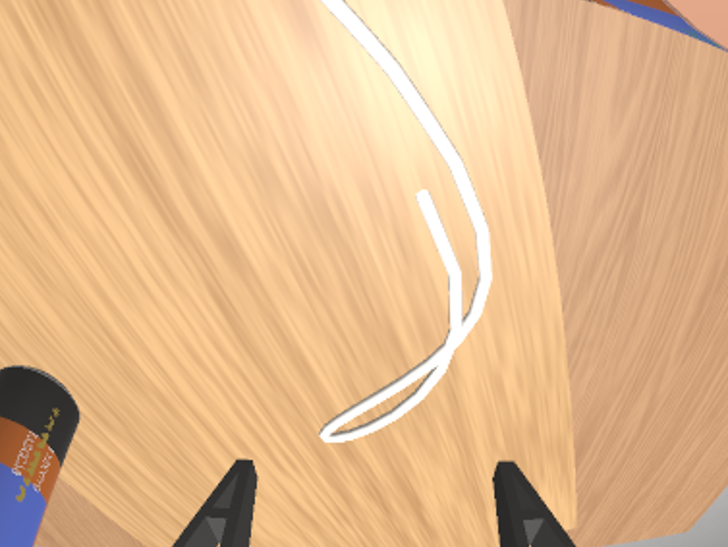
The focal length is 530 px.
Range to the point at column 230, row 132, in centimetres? 16.8 cm.
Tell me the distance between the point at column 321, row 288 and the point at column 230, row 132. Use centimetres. 7.1 cm.
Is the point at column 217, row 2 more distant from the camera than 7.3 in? No.
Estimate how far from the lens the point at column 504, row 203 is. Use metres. 0.185 m.
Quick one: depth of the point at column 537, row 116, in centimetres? 16.9 cm.
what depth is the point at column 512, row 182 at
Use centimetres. 18.0 cm.
